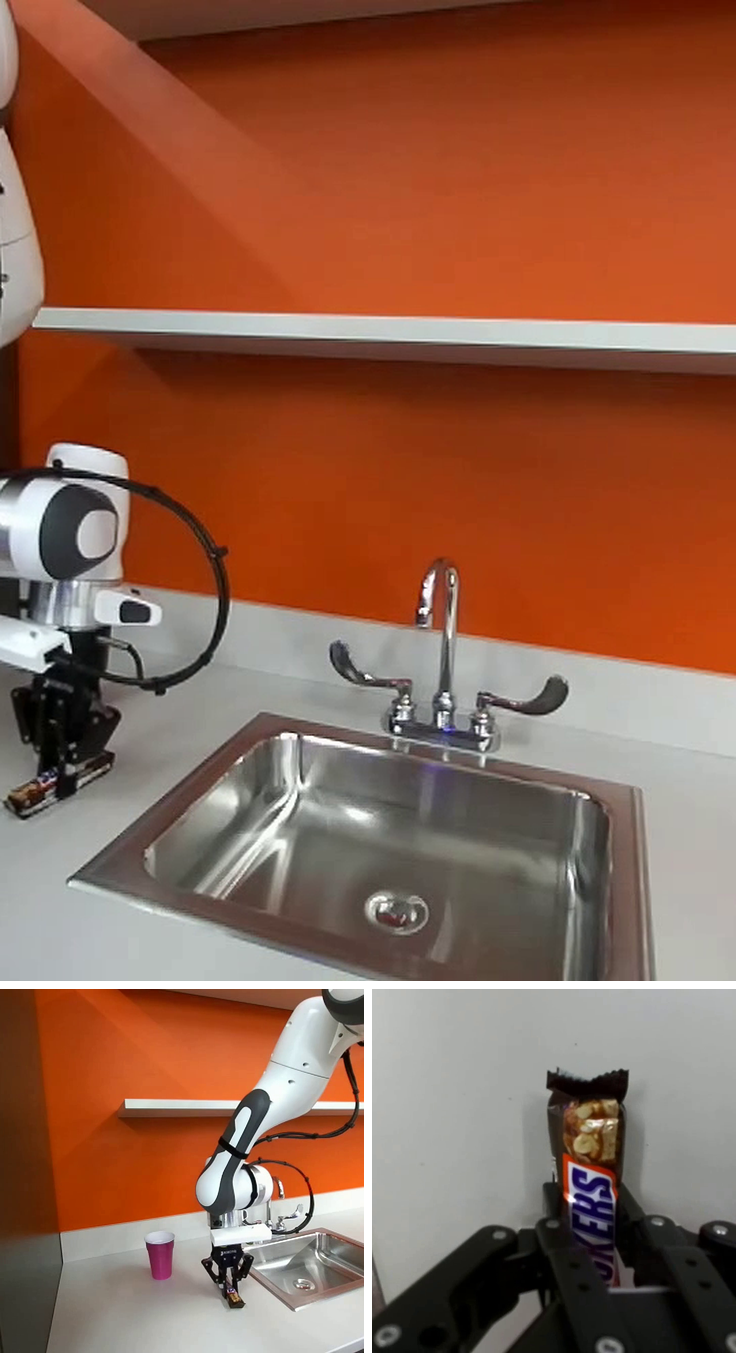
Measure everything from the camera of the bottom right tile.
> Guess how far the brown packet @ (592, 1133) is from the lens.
About 140 millimetres from the camera.
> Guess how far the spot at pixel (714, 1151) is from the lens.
About 178 millimetres from the camera.
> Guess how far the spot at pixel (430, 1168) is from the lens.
About 167 millimetres from the camera.
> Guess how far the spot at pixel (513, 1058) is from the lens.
About 160 millimetres from the camera.
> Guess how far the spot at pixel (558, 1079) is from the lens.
About 143 millimetres from the camera.
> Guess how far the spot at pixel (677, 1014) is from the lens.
About 163 millimetres from the camera.
